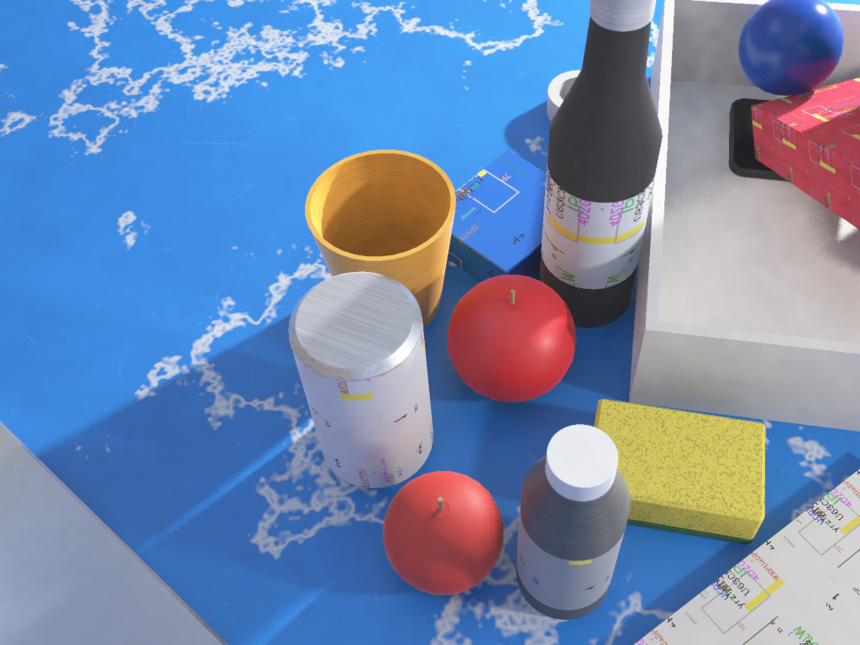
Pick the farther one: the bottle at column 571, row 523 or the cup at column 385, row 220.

the cup

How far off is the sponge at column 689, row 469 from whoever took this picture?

approx. 50.6 centimetres

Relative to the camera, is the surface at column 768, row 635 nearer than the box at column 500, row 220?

yes

